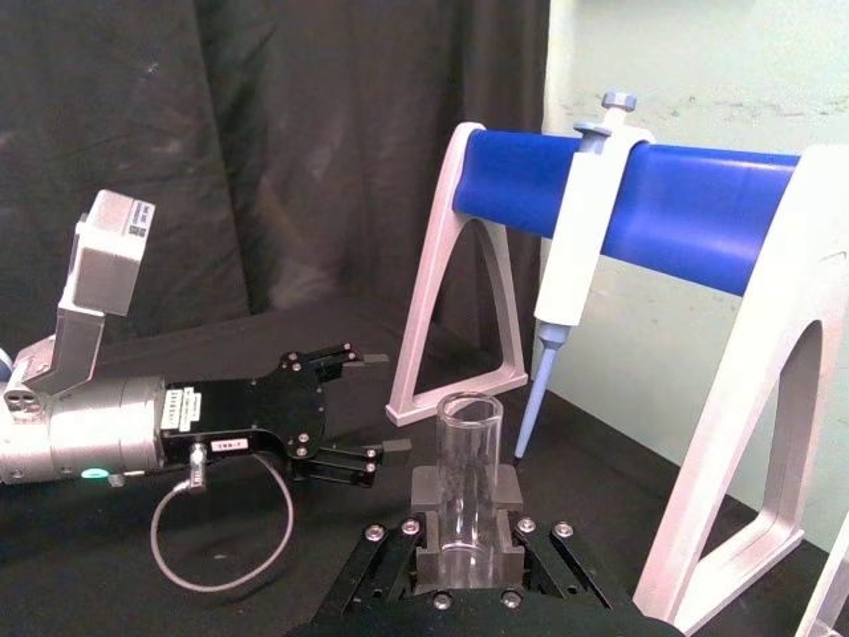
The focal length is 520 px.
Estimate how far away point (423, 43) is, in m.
0.740
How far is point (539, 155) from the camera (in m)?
0.374
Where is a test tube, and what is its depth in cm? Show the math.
Location: (460, 516)
Opposite edges: (441, 490), (494, 490)
Span in pixels = 494 - 441 = 53 px
Actual span ≈ 1.5 cm
Depth = focal length · actual span / span in pixels = 520 · 1.5 / 53 = 14.7 cm
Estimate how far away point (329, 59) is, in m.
0.691
